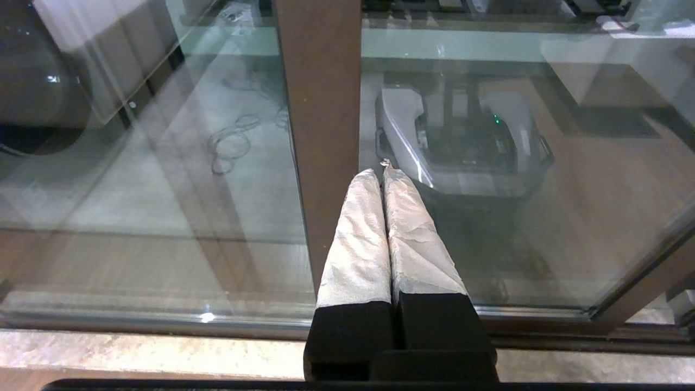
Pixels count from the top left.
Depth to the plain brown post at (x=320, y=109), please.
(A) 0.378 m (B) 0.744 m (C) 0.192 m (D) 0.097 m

A

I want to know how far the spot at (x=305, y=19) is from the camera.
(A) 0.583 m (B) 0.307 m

B

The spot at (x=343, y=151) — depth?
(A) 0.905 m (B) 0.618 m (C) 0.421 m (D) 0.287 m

C

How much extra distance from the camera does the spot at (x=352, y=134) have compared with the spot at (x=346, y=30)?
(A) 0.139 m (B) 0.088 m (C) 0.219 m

B

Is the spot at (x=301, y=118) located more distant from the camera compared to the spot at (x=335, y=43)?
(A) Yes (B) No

A

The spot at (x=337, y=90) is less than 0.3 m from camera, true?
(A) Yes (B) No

B

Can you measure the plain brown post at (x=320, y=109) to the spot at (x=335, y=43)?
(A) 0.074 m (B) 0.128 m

A

